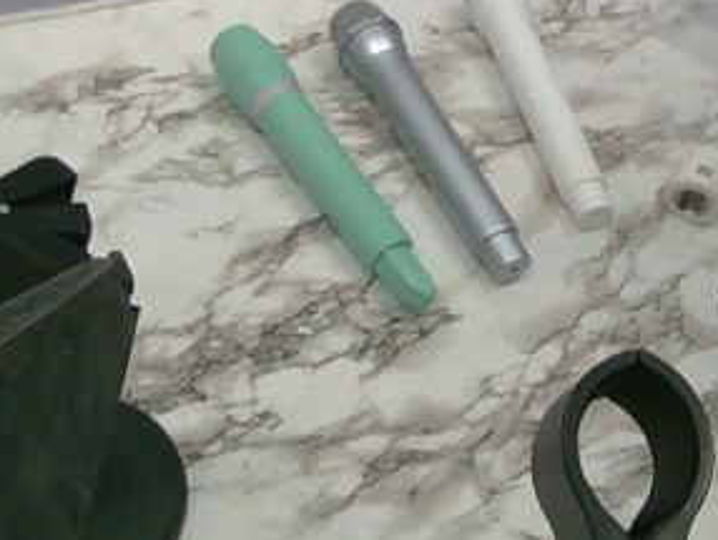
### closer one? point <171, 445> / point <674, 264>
point <171, 445>

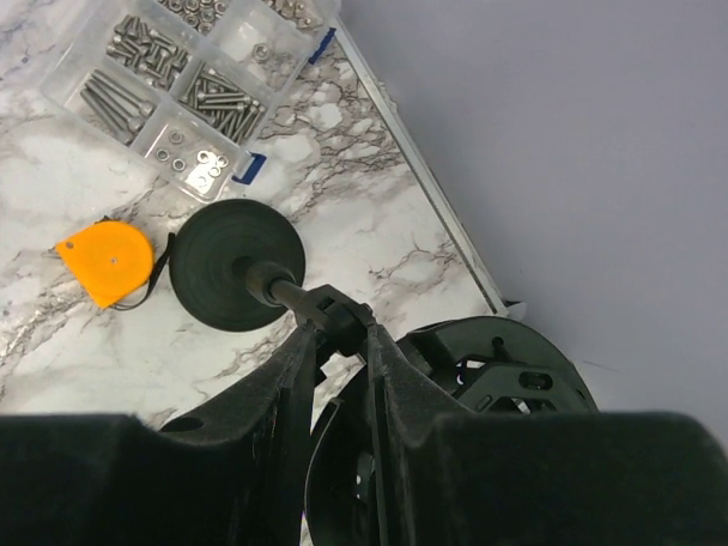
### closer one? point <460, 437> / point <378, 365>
point <460, 437>

